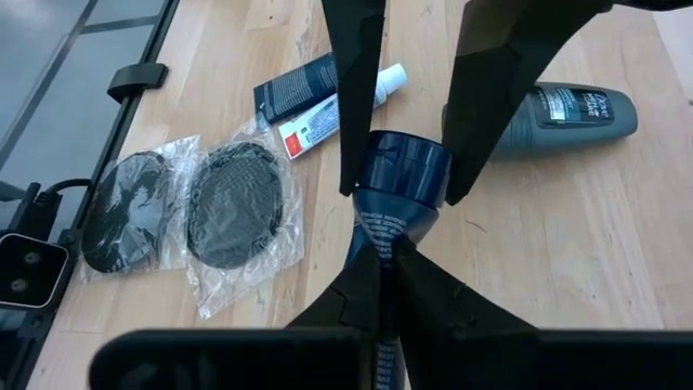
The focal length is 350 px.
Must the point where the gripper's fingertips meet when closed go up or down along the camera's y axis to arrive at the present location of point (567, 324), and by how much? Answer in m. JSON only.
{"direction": "down", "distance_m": 0.047}

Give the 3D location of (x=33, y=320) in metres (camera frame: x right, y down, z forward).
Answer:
(-0.224, 0.086, 0.245)

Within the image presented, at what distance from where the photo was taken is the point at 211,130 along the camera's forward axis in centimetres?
28.9

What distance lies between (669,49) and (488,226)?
17.8cm

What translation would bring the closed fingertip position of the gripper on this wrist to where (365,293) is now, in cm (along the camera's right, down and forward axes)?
(-0.8, 0.1, -3.8)

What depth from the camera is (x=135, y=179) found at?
26.2 centimetres

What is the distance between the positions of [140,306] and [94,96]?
234mm

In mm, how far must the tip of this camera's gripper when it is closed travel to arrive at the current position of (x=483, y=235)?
120

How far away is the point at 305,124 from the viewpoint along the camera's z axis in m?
0.261

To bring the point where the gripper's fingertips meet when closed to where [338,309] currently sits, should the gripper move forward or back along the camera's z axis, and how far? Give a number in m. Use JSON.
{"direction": "back", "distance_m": 0.045}

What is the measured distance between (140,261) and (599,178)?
302 millimetres

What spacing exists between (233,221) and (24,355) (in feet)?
0.556

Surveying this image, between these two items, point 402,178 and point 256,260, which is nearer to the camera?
point 402,178

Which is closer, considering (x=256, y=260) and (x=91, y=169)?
(x=256, y=260)

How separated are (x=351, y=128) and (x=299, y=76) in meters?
0.187

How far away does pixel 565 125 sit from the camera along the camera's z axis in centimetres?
19.3

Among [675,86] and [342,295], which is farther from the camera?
[675,86]

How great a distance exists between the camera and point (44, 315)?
0.245m

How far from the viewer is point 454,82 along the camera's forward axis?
118 mm

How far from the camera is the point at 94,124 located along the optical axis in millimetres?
328

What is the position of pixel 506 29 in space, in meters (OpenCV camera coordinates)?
(0.041, -0.045, 0.092)

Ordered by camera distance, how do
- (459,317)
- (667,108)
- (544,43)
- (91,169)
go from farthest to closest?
(91,169) → (667,108) → (544,43) → (459,317)

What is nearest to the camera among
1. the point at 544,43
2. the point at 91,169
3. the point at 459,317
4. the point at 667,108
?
the point at 459,317

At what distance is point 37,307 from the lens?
234 millimetres

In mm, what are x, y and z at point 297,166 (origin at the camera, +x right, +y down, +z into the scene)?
(-39, -23, 258)

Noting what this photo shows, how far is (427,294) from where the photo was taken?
7.1 centimetres

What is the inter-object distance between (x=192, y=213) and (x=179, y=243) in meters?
0.022
